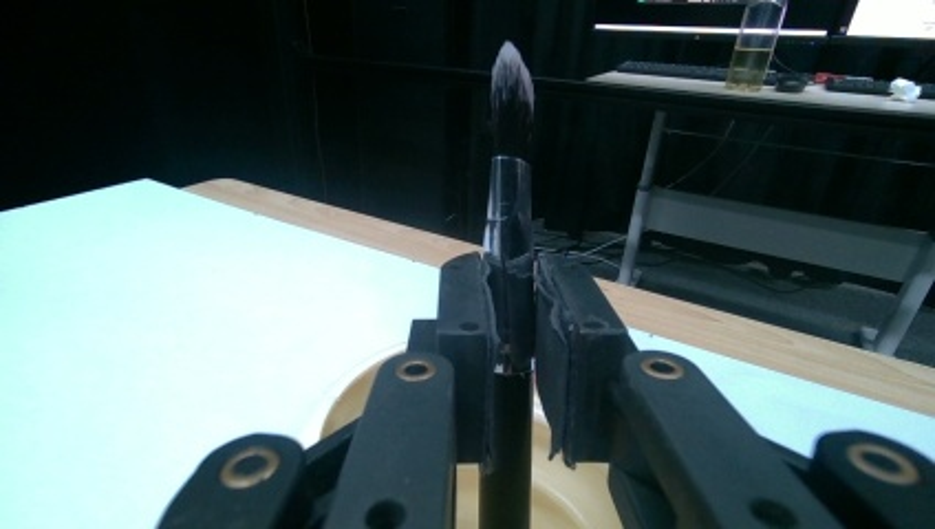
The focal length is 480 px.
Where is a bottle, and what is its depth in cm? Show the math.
Location: (764, 27)
Opposite edges: (736, 38), (772, 49)
Apparent size = √((772 − 736)² + (49 − 38)²) = 38 px
Physical size ≈ 7.6 cm
Depth = focal length × physical size / apparent size = 480 × 7.6 / 38 = 96.0 cm
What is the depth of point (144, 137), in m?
1.157
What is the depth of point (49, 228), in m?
0.429
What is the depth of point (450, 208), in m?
1.654
